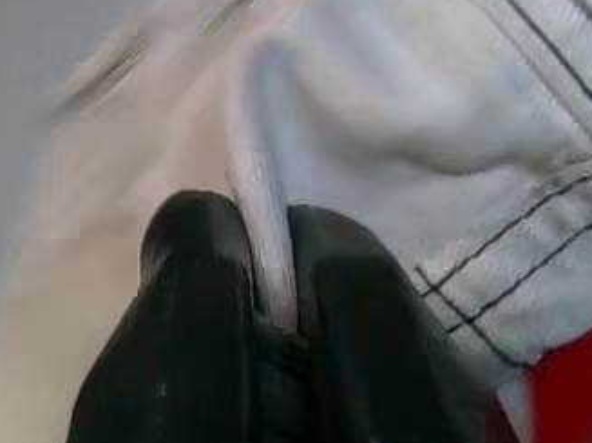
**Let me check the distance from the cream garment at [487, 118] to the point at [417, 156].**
About 10 millimeters

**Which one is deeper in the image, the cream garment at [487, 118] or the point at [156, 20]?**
The point at [156, 20]

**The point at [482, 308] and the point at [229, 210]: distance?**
About 36 millimeters

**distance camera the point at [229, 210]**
About 87 millimeters

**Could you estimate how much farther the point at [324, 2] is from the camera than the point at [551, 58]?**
About 20 millimeters

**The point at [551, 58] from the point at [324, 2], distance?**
About 37 millimeters

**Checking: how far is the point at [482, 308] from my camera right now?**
About 100 millimeters

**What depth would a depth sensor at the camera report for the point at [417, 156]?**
About 102 millimeters

